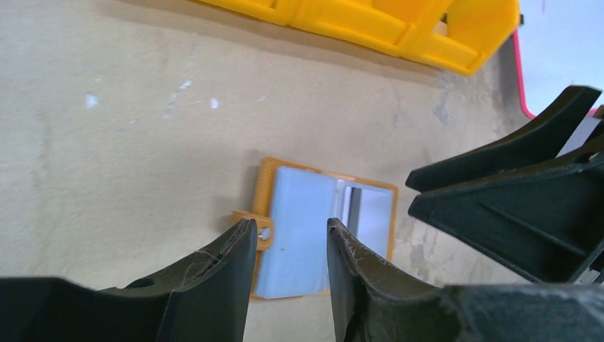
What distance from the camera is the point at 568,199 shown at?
0.149 metres

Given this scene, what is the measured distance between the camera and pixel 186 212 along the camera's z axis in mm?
200

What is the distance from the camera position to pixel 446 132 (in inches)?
14.41

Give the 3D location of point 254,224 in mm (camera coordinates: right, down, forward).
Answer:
(-23, 22, 136)

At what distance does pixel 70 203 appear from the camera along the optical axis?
0.546 feet

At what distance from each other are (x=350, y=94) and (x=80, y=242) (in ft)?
0.753

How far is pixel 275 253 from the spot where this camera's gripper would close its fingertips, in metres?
0.076

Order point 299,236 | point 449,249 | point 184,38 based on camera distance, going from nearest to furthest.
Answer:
point 184,38, point 299,236, point 449,249

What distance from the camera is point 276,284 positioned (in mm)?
218

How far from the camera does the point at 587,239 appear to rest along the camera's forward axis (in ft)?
0.476

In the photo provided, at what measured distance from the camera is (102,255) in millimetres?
174

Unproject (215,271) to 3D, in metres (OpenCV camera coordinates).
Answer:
(-0.025, 0.026, 0.082)

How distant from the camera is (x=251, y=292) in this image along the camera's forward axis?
21.4 cm

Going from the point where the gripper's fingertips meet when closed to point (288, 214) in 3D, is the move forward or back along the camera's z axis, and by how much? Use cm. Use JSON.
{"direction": "forward", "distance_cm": 7.4}

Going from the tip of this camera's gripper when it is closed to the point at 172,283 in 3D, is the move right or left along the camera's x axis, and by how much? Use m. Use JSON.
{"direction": "left", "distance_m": 0.023}

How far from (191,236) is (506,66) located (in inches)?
19.52

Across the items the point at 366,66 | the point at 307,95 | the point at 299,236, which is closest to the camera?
the point at 299,236

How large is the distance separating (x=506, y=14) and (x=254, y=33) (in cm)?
25.9

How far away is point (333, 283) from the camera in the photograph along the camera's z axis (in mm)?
114

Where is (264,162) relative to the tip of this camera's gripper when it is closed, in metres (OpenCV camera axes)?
(-0.022, -0.033, 0.066)

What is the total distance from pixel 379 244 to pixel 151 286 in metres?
0.243

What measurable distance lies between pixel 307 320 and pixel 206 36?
0.230m

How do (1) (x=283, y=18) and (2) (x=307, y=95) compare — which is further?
(2) (x=307, y=95)

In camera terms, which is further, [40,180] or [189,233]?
[189,233]

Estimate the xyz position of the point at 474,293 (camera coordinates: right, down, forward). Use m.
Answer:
(0.018, 0.013, 0.033)

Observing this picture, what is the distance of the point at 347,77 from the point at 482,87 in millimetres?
246

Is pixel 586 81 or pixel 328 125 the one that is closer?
pixel 328 125
